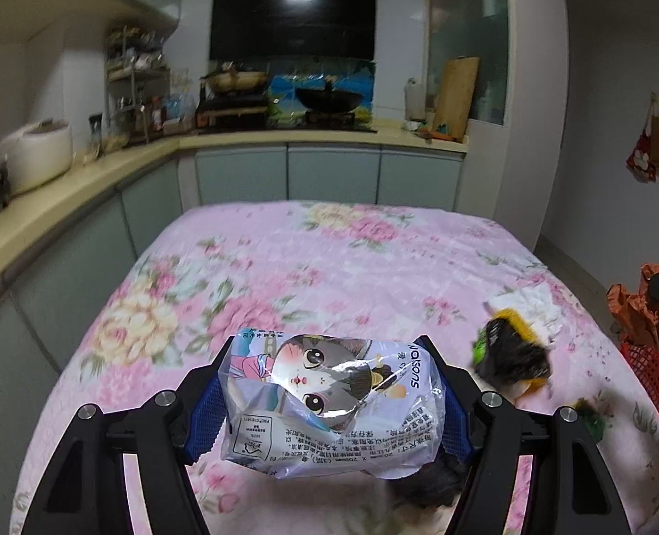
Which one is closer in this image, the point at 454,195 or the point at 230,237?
the point at 230,237

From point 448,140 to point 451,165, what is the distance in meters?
0.119

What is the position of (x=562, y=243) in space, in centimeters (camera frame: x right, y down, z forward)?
(193.0, -20.4, 183.6)

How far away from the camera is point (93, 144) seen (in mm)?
736

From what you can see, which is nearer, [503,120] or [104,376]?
[104,376]

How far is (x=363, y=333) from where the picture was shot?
0.273 m

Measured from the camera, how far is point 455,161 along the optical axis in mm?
1098

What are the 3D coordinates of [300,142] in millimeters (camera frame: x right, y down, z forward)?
(-105, -465, 1013)

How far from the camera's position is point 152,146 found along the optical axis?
0.838m

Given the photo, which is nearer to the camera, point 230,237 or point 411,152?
point 230,237

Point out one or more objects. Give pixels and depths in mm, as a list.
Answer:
- wok (326, 97): 1046 mm
- plastic cat-print package (331, 408): 77 mm
- black crumpled bag (513, 356): 163 mm
- floral tablecloth (279, 276): 341 mm

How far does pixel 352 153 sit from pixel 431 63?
2.860 feet

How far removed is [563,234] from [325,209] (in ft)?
7.655

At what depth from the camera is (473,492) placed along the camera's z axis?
0.130 feet

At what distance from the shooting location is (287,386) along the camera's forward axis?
0.268 feet

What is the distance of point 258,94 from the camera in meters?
1.047

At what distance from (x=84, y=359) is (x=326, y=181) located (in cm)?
101.7

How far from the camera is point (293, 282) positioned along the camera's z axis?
335 mm
